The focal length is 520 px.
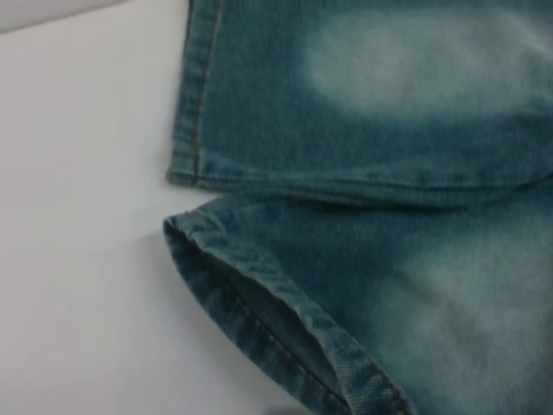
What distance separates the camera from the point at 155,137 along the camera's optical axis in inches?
10.79

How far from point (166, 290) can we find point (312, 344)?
70mm

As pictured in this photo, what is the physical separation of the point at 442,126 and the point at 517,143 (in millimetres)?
34

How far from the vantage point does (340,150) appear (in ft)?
0.84

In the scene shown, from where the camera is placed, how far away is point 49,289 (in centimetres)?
23.5

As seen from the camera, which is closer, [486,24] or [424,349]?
[424,349]

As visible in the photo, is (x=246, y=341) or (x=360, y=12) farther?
(x=360, y=12)

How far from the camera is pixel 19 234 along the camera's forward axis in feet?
0.82

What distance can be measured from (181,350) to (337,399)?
6.7cm

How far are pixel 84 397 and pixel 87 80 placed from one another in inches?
6.82

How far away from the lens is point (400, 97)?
0.27 m

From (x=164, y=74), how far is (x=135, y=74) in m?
0.02

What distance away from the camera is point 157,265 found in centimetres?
23.7

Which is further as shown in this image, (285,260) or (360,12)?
(360,12)

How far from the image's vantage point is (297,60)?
291 millimetres

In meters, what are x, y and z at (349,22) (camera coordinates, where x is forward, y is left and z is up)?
(0.304, -0.045, 0.108)

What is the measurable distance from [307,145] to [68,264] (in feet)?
0.41

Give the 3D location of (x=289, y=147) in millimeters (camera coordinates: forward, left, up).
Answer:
(261, -9, 31)

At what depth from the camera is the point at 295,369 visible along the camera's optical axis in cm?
20.5

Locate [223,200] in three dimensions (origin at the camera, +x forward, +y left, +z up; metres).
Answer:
(0.244, 0.022, 0.005)

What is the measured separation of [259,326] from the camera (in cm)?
21.3
